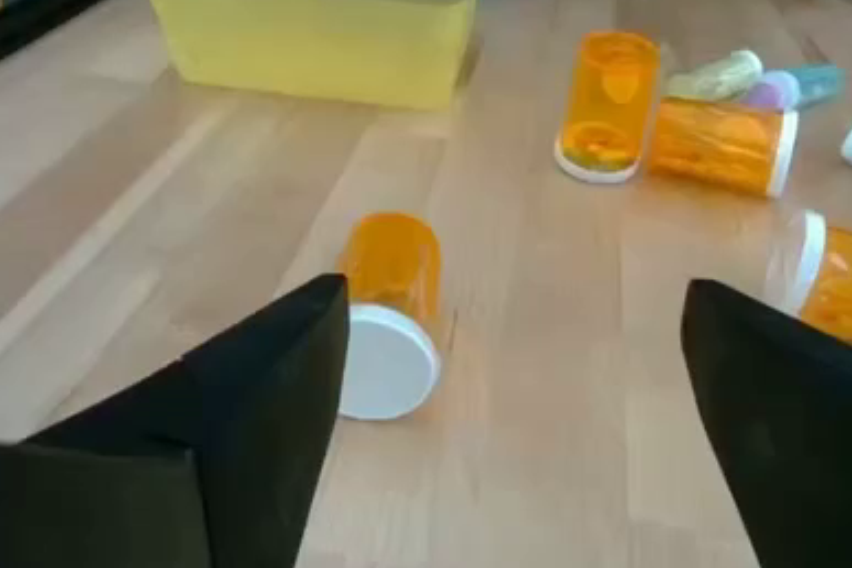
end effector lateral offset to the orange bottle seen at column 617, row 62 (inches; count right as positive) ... 2.8
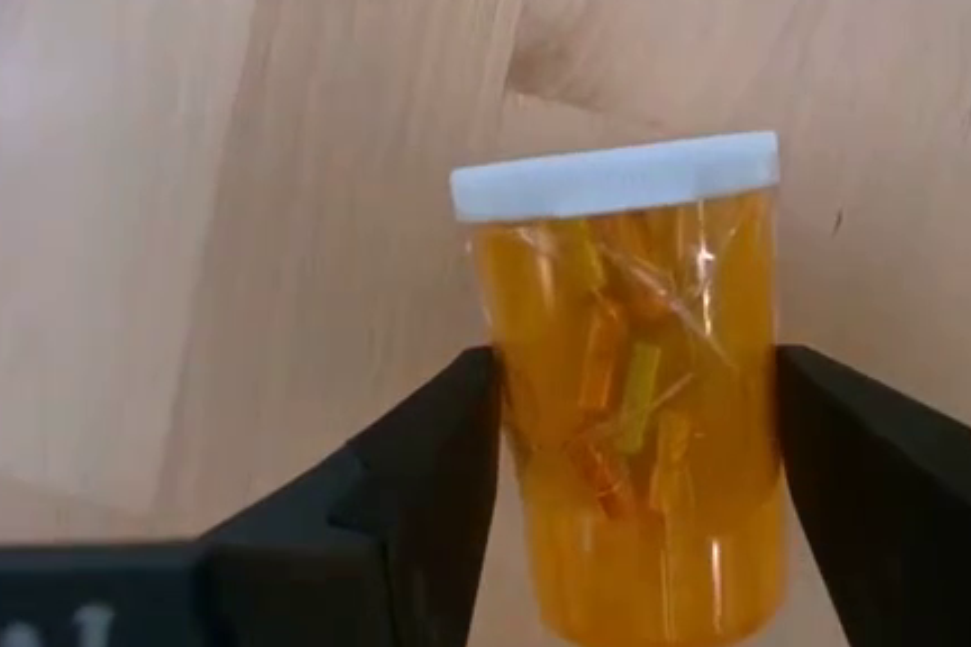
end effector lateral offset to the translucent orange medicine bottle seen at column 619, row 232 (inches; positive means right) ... -0.2
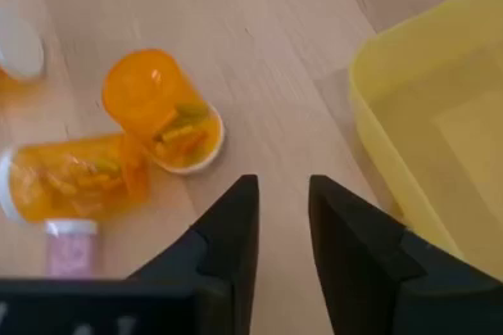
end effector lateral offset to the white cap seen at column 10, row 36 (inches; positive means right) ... -6.1
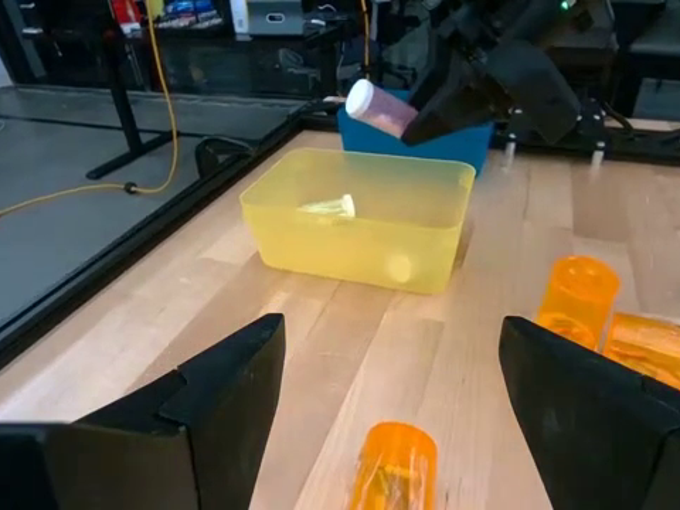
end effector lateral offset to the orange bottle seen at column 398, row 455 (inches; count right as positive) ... 0.5
